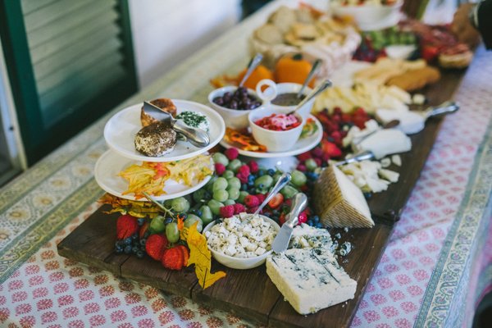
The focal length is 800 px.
The real-world width of the bowl of black olives seen at 234,105 is close to 0.09 meters.
Between the wedge of blue cheese seen at 310,279 and the bowl of black olives seen at 234,105, the one more in the foreground is the wedge of blue cheese.
The white ceramic bowl seen at 240,260 is at a depth of 1.21 meters.
As far as I can tell, the white plate seen at 132,125 is 1.34 meters from the camera.
